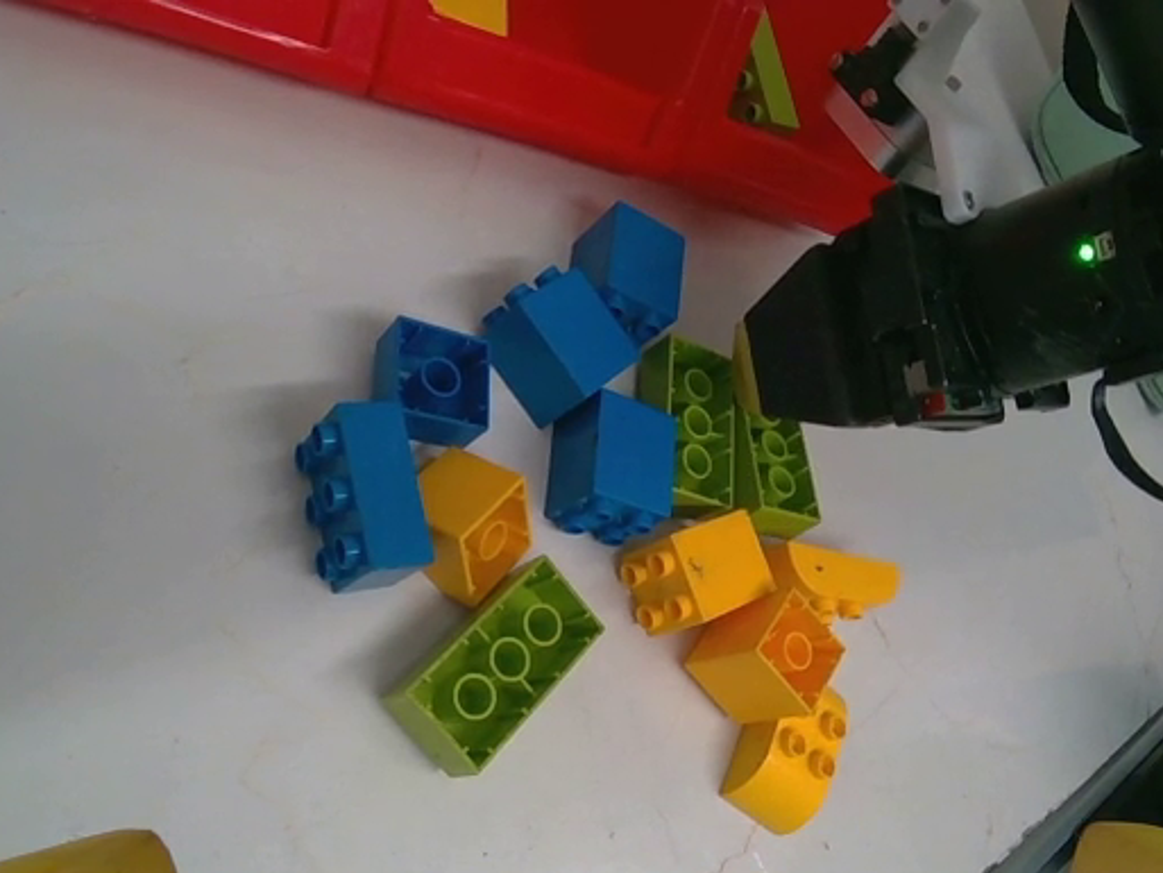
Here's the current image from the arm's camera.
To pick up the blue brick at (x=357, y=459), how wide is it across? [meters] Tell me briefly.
roughly 0.032 metres

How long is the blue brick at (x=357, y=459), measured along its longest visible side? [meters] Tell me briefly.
Looks like 0.050 metres.

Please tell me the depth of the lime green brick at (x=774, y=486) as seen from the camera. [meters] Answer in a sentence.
It's roughly 0.342 metres from the lens.

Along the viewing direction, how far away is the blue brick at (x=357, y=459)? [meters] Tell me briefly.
Somewhere near 0.242 metres.

